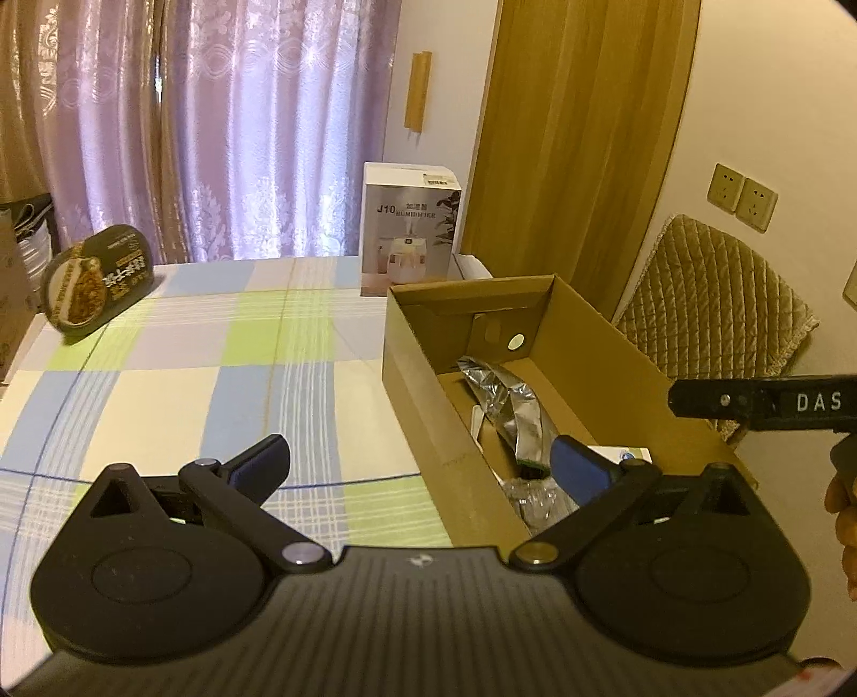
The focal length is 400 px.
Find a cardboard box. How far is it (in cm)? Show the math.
Pixel: (408, 216)
Opposite edges: (360, 228), (454, 234)
Size in the image = √((454 - 360)² + (234 - 228)²) = 94 px
Actual size ≈ 13.4 cm
Distance from the camera = focal length · actual size / size in the image = 400 · 13.4 / 94 = 57.0 cm
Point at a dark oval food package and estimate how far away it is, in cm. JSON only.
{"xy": [96, 279], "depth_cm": 44.1}
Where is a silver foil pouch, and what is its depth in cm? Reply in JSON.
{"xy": [489, 388], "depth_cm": 42.8}
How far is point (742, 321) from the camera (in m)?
0.574
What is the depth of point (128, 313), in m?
0.498
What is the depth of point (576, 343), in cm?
44.6
